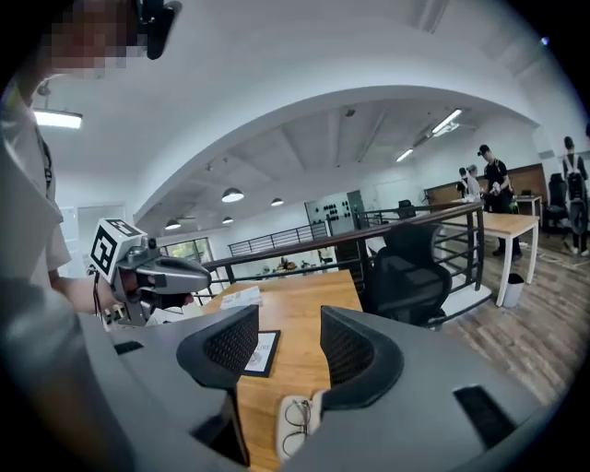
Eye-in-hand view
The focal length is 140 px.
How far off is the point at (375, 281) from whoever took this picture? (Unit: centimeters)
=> 70.5
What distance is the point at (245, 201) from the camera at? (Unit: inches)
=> 272.8
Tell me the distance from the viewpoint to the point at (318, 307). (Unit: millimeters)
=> 614
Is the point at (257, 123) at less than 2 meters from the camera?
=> yes
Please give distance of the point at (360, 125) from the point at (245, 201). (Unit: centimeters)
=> 598.3
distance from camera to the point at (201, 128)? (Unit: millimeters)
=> 1139
